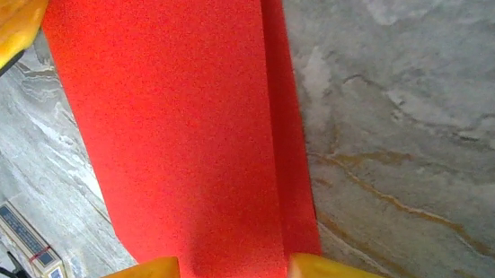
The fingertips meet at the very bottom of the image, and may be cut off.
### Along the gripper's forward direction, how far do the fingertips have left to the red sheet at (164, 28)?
18 millimetres

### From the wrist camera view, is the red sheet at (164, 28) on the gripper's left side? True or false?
true

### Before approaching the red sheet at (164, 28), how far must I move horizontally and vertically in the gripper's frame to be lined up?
17 millimetres left, 60 millimetres up

